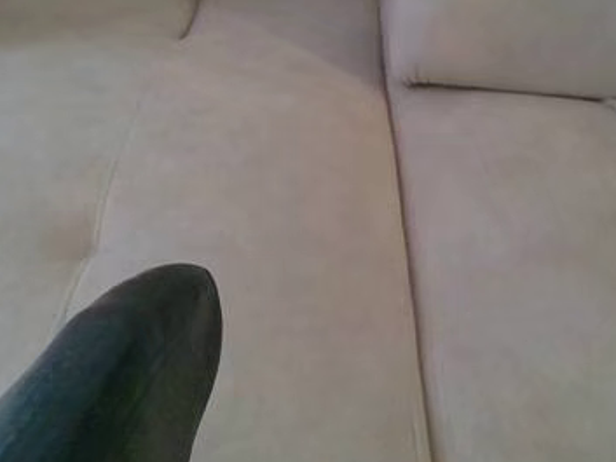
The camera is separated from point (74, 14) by 38.2 in.
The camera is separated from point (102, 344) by 2.9 in.
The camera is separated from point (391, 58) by 35.6 in.
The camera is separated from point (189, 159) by 29.7 in.
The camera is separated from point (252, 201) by 28.0 in.
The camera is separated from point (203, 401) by 4.0 in.
